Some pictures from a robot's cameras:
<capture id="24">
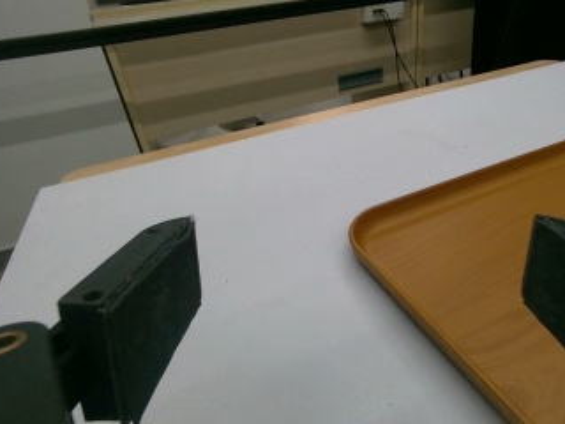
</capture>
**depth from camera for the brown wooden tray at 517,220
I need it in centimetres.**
22.9 centimetres

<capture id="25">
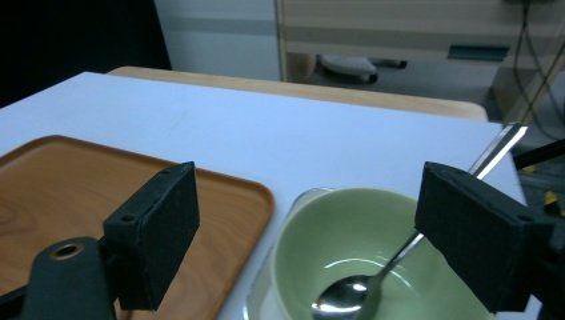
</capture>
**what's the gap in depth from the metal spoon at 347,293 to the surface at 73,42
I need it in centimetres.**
96.0 centimetres

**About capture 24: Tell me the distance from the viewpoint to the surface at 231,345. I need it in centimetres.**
18.6 centimetres

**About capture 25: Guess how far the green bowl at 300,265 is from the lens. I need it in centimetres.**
20.5 centimetres

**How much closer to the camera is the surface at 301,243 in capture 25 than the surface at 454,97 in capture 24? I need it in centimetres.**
25.7 centimetres

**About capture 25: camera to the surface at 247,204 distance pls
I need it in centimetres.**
29.5 centimetres

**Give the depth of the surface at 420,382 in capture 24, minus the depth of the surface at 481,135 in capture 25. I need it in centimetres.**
-21.1 centimetres

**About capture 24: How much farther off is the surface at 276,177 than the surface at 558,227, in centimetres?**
25.8 centimetres

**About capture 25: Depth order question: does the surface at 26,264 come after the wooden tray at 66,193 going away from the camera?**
No

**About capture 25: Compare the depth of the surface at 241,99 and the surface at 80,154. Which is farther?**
The surface at 241,99

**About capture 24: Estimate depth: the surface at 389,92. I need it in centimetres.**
157.4 centimetres

